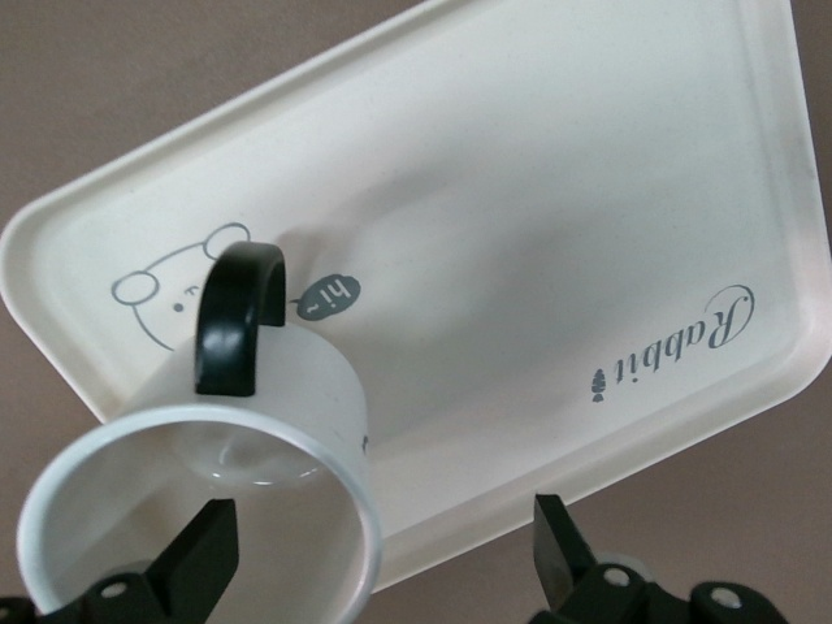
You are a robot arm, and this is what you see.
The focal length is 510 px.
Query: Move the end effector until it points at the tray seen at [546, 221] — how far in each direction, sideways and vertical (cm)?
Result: right: 6.2cm, up: 9.8cm
